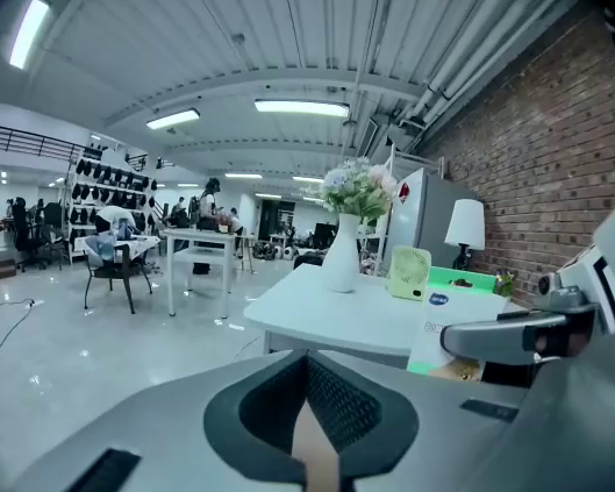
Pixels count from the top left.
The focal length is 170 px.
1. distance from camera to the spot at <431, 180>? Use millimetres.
1135 mm
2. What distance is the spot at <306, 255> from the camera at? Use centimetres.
239.2 cm
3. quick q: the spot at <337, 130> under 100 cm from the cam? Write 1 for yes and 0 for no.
0
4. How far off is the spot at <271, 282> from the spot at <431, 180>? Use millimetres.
2632 mm
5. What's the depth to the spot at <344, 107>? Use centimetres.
181.6 cm
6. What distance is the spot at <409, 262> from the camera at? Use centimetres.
50.4 cm
